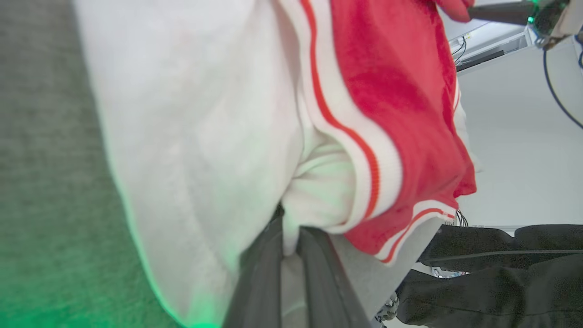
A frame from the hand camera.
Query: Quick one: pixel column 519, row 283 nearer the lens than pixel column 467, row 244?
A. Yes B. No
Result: A. Yes
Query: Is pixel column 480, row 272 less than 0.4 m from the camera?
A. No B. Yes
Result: A. No
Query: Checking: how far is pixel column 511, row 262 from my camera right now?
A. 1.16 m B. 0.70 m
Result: B. 0.70 m
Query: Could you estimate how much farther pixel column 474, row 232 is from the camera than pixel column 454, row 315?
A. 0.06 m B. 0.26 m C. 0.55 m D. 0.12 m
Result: B. 0.26 m
